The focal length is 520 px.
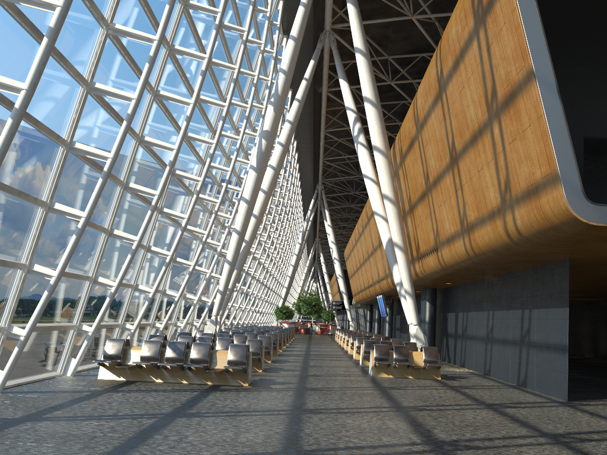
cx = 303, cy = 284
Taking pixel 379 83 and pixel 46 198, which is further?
pixel 379 83

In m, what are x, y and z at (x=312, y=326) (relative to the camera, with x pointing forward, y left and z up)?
(55.35, -0.91, -4.44)

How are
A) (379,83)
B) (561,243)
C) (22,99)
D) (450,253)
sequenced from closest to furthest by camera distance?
(22,99)
(561,243)
(450,253)
(379,83)

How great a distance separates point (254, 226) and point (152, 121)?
28.7 feet

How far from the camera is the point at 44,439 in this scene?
5.88 m

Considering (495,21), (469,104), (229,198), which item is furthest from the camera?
(229,198)

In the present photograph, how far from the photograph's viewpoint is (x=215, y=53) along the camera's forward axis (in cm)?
1539

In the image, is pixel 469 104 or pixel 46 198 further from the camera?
pixel 469 104

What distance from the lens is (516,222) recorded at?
31.2 ft

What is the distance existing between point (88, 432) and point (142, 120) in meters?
7.89

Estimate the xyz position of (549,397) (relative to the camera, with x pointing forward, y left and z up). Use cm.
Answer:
(1160, -546, -251)

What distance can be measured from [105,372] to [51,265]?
8.92ft

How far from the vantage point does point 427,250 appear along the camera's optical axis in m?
16.5

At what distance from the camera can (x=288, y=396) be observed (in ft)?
32.9

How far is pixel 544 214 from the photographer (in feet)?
27.6

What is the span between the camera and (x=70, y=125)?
9089 millimetres

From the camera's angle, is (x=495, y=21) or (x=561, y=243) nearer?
(x=495, y=21)

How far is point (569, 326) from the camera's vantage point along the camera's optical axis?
3260 cm

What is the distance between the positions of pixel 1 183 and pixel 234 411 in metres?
4.85

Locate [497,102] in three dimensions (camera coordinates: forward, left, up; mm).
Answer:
(9244, -3423, 3211)

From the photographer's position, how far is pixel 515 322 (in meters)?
14.1

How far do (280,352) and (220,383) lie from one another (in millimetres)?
11111

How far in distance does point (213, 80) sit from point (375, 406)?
37.6 ft
